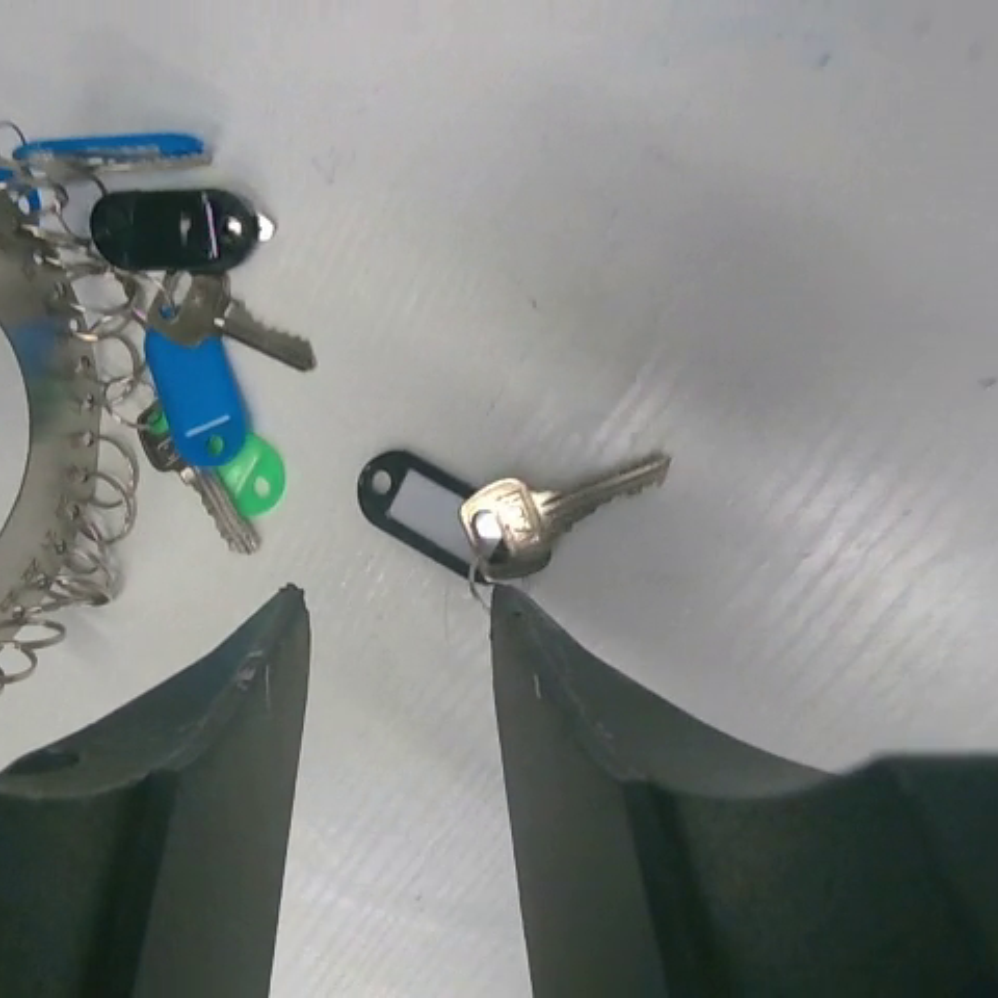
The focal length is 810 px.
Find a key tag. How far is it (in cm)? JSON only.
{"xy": [252, 477], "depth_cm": 23.0}
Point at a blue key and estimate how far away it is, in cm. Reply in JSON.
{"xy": [198, 389], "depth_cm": 22.8}
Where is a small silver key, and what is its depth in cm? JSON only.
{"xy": [516, 520], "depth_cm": 20.6}
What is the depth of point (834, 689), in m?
0.185
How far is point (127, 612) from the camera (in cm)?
25.1
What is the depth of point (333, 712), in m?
0.230
